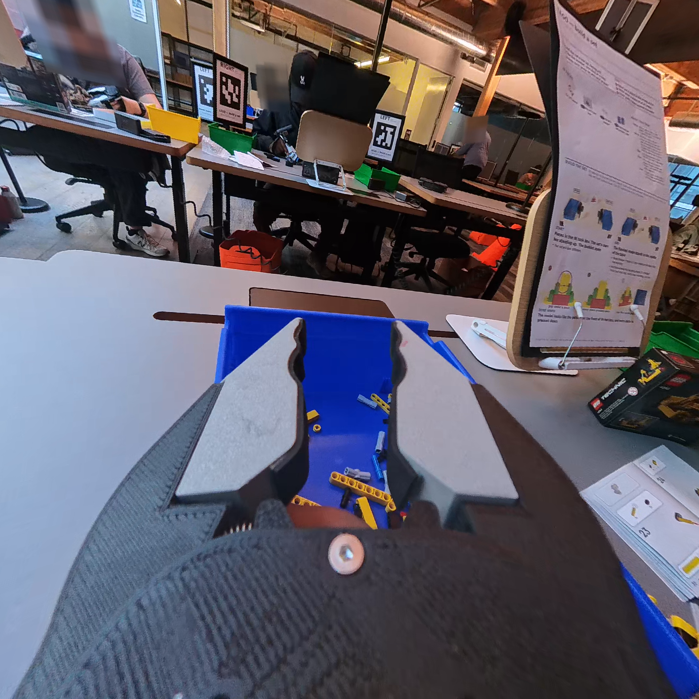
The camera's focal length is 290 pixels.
What is the distance between the camera and the blue bin at (340, 355)?
Options: 12.6 inches | 7.6 inches
12.6 inches
From the camera's viewpoint, is the spot at pixel (258, 13) closer in than the spot at pixel (102, 502)?
Options: Yes | No
No
How much deeper does the spot at pixel (178, 34) sit in the image than the spot at pixel (463, 356)?
Options: 165.3 inches | 280.7 inches
165.3 inches
The long yellow beam at (361, 486) closer than 20 inches to the lens?
Options: Yes | No
Yes
Looking at this photo, what's the depth of the spot at pixel (86, 470)?
Options: 53.6 inches | 29.4 inches | 16.1 inches | 8.8 inches
8.8 inches
What's the depth to the spot at pixel (95, 429)?
Options: 5.1 inches | 9.8 inches | 18.9 inches
9.8 inches
Tell me the distance from the viewpoint to the spot at pixel (504, 228).
Options: 265.6 inches | 78.5 inches | 144.4 inches
78.5 inches
